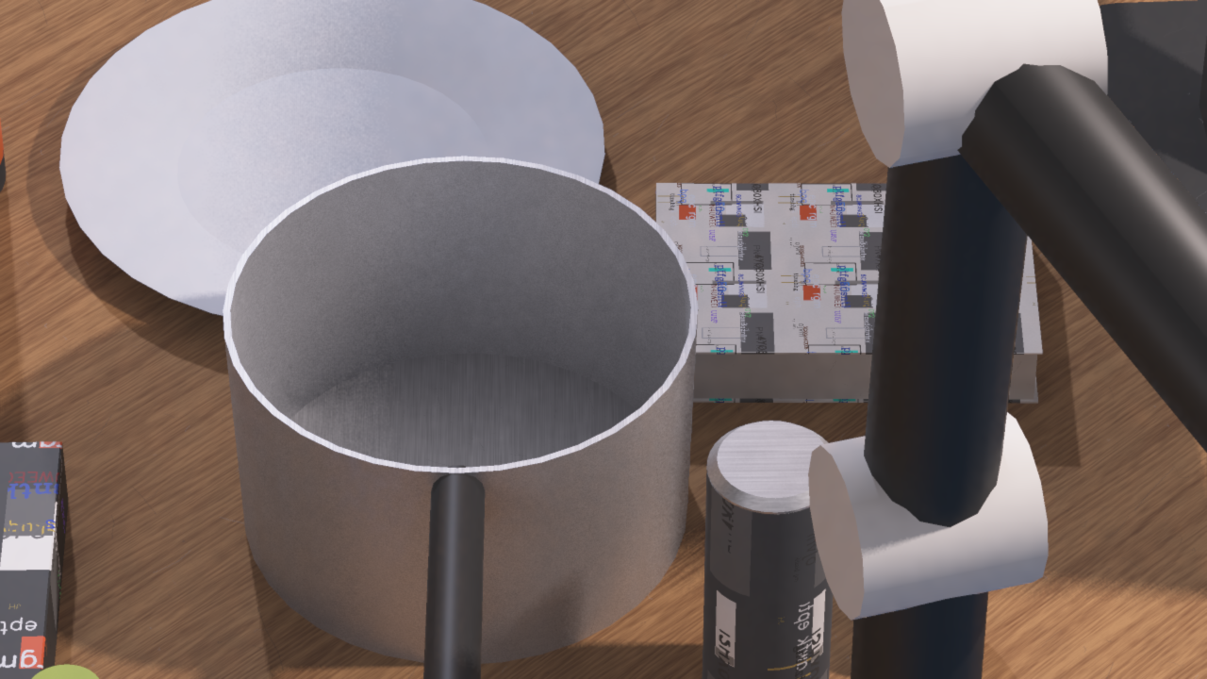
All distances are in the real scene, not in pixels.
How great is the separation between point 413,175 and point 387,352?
0.324 feet

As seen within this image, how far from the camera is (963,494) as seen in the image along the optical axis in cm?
171.7

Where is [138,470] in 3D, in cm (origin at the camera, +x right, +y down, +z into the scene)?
(-20.5, 5.8, 206.5)

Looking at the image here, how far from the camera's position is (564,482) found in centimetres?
191.6

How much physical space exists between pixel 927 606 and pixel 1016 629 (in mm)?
243

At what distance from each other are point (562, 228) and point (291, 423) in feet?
0.636

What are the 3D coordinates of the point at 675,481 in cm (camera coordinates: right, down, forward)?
(3.1, 6.0, 198.8)

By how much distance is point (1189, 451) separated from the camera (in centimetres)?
207.4

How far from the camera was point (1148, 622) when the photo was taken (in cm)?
199.5

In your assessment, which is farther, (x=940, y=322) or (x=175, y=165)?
(x=175, y=165)

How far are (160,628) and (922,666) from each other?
0.377 meters

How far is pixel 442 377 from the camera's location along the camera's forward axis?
2.103 meters

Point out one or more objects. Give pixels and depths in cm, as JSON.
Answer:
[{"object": "pot", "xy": [467, 372], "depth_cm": 210.6}]

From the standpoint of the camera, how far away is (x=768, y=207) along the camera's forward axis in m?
2.150

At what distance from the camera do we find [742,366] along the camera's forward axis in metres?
2.085

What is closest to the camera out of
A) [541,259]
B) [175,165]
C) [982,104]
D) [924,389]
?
[982,104]

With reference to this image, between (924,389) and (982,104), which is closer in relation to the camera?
(982,104)

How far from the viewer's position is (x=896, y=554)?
1723 mm
